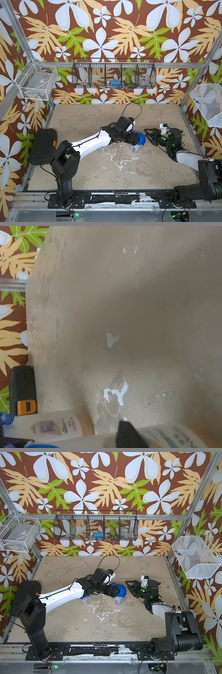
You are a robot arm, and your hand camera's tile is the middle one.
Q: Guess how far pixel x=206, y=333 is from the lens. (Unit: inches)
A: 7.9 inches
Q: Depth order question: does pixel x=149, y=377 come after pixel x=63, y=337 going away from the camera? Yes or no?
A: no
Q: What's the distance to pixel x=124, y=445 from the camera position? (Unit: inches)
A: 3.8 inches
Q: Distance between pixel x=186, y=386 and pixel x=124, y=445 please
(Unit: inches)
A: 5.4 inches
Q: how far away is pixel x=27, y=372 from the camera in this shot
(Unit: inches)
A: 27.3 inches
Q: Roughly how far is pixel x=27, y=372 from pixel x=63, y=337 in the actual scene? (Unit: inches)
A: 11.8 inches
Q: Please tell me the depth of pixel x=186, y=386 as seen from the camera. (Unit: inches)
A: 8.6 inches
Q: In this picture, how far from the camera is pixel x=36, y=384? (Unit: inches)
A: 27.2 inches
